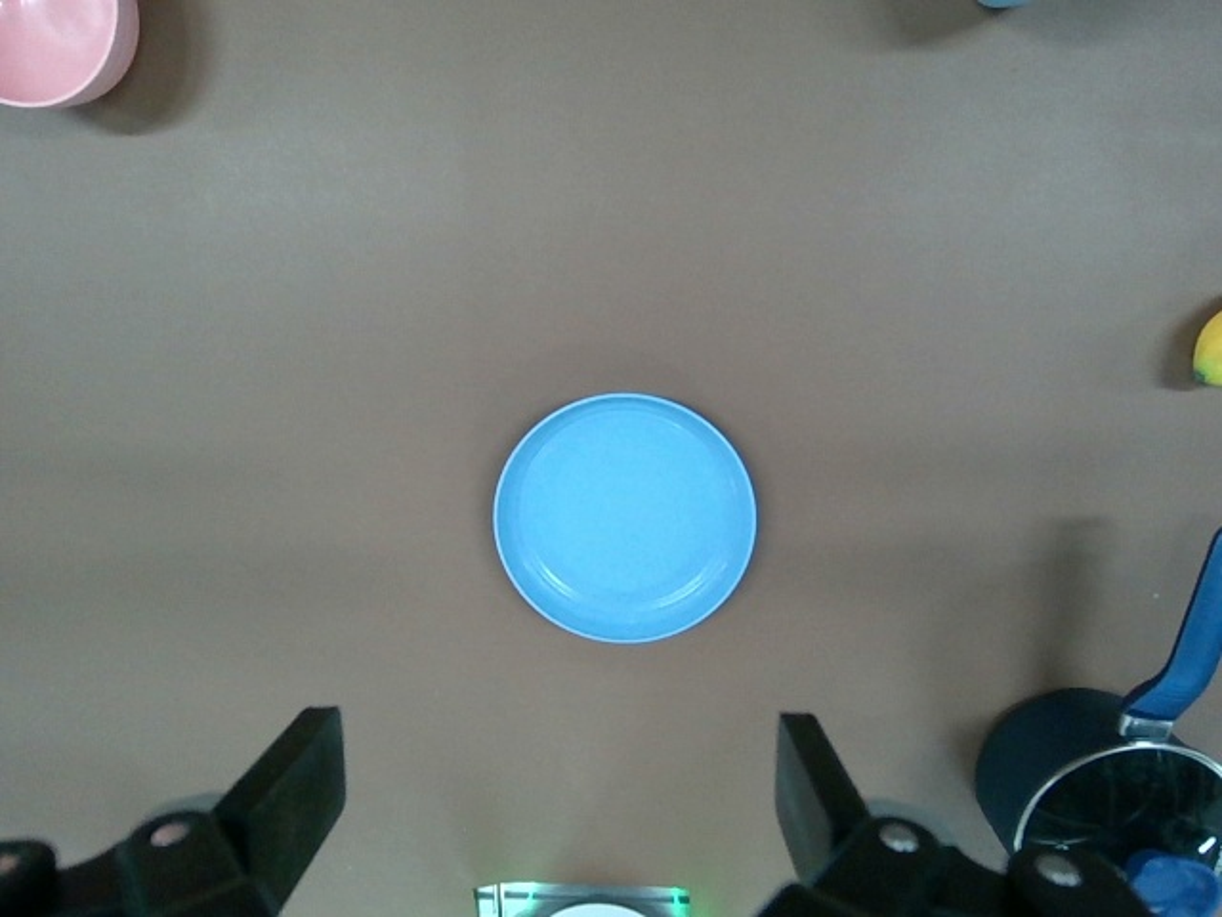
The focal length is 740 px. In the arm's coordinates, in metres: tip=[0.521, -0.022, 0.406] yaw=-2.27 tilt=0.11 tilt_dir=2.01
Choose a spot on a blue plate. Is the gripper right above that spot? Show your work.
Blue plate: at (625, 518)
Going straight down, the gripper lands at: (621, 422)
Offset right in the picture ≈ 0.001 m
Offset up in the picture ≈ -0.077 m
Picture right, in the arm's axes = (cos(yaw), sin(yaw)) = (cos(-2.27), sin(-2.27)) = (-0.644, -0.765)
Picture up, in the arm's axes = (-sin(yaw), cos(yaw)) = (0.765, -0.644)
Move = offset right × picture right + offset up × picture up = 0.001 × (-0.644, -0.765) + (-0.077) × (0.765, -0.644) = (-0.060, 0.049) m
Goal = tip + move = (0.521, -0.022) + (-0.060, 0.049) = (0.461, 0.027) m
Distance to move = √((-0.060)² + 0.049²) = 0.077 m
Lined up (within 0.02 m)? 0.077 ≥ 0.02, so no
